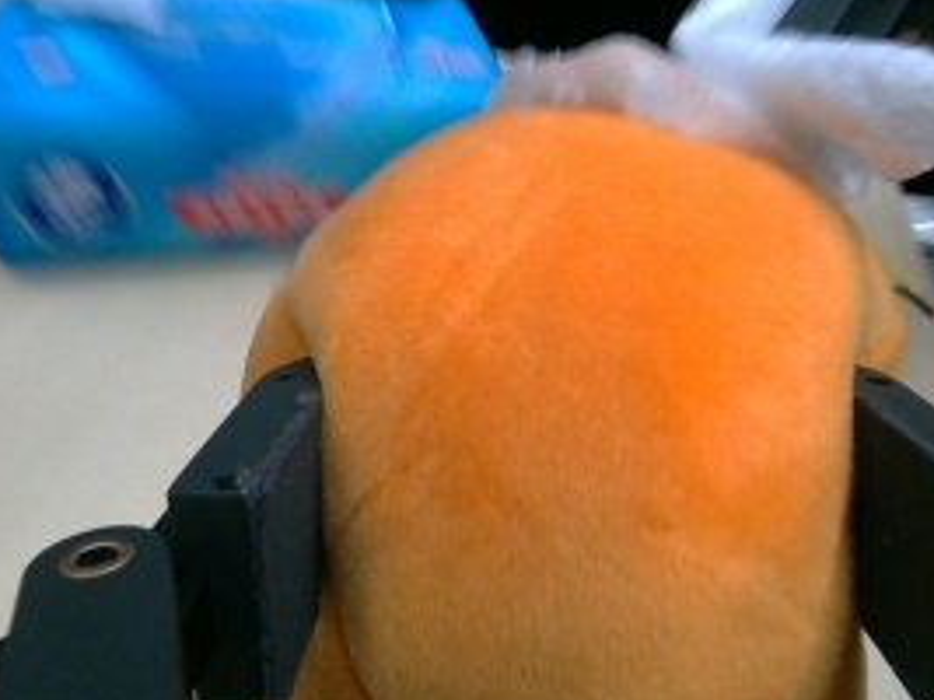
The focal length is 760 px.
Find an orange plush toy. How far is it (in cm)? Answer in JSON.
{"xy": [582, 309], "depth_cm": 7.9}
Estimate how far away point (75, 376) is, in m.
0.242
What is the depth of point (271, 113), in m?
0.257
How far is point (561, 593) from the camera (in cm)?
7.0
